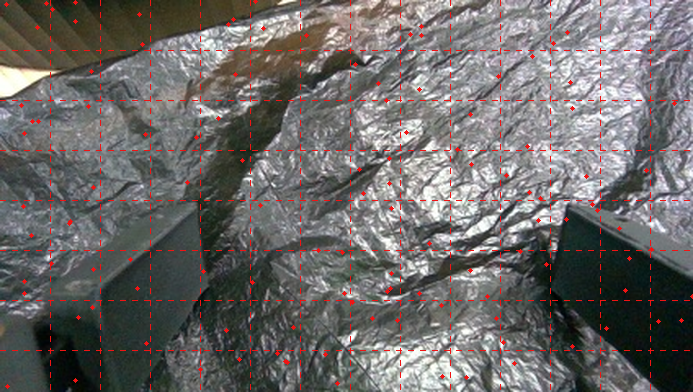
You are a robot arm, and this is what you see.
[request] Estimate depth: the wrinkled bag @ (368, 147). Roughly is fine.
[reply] roughly 115 mm
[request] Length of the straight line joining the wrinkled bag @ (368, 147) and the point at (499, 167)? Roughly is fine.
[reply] roughly 42 mm
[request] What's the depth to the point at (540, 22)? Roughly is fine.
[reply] roughly 141 mm
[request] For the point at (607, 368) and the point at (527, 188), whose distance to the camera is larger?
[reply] the point at (527, 188)
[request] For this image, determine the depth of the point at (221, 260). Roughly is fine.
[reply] roughly 92 mm
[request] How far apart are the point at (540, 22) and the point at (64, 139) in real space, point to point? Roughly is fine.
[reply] roughly 180 mm
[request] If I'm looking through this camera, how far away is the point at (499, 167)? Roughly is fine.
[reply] roughly 112 mm
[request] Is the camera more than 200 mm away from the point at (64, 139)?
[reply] no
